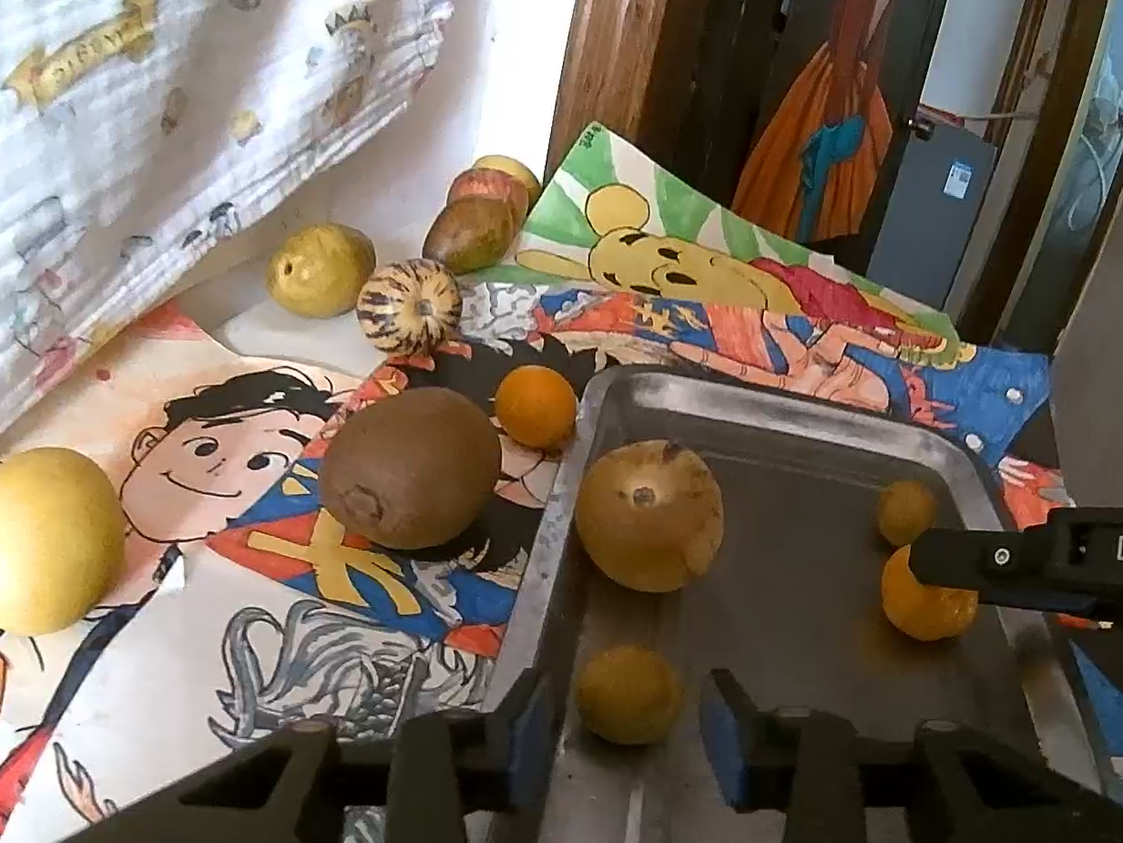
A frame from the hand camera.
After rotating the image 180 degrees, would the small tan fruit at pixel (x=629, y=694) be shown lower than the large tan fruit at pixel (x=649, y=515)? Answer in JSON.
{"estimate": "no"}
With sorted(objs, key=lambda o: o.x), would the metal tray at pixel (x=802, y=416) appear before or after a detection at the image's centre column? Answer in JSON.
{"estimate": "after"}
